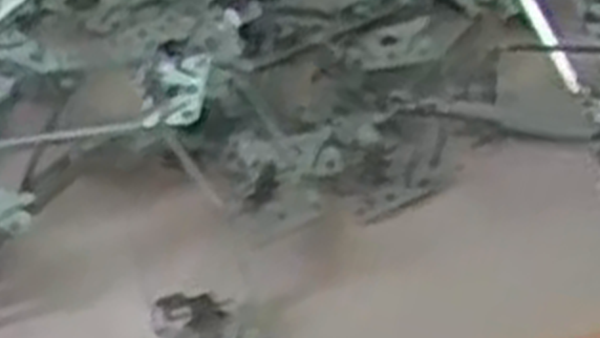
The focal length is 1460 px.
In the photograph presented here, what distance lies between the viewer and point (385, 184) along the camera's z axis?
20.84 inches

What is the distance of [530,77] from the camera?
526mm

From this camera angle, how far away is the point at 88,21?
23.74 inches

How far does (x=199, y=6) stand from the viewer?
1.837 feet

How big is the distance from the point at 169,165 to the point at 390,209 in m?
0.082

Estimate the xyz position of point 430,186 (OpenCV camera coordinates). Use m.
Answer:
(0.047, 0.006, 0.527)

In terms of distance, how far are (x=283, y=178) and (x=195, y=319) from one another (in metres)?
0.062

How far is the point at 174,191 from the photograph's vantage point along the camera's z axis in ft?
1.729

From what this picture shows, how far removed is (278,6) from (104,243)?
0.119 metres

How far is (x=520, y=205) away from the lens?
0.517 m

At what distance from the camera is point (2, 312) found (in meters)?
0.503

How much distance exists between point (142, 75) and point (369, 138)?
0.281 ft

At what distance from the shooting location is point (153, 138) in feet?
1.698

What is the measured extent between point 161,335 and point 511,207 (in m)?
0.130

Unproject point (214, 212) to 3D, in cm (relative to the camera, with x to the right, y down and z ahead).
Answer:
(-3.0, 1.5, 51.6)

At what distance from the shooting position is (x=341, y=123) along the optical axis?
53.7 cm

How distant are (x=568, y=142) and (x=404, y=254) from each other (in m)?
0.074

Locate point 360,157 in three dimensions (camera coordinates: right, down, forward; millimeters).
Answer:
(22, -4, 529)
